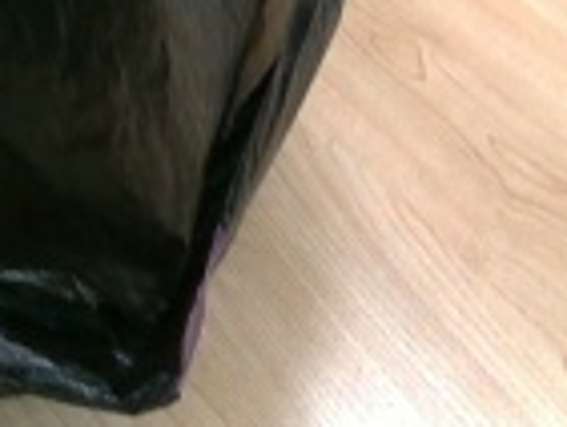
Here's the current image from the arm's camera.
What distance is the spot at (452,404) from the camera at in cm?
29.2 cm.
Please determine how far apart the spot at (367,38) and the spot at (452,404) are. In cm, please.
16.2 cm.
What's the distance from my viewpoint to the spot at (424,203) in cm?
33.2 cm.
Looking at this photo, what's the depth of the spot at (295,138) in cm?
34.8 cm.
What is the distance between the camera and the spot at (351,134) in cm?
34.9 cm.
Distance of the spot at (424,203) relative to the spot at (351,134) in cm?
4.1 cm.
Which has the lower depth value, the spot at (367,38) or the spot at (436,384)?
The spot at (436,384).
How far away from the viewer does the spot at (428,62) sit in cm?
36.7 cm.
